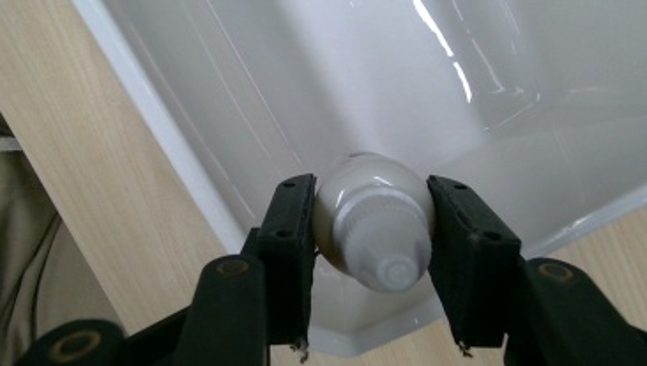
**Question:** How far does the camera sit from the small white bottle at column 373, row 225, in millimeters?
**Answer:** 81 mm

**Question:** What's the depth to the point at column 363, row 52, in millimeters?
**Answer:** 226 mm

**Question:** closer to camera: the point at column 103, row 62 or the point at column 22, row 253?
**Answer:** the point at column 103, row 62

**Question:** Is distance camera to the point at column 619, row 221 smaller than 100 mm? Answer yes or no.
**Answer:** no

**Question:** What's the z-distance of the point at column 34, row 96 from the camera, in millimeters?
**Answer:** 231 mm

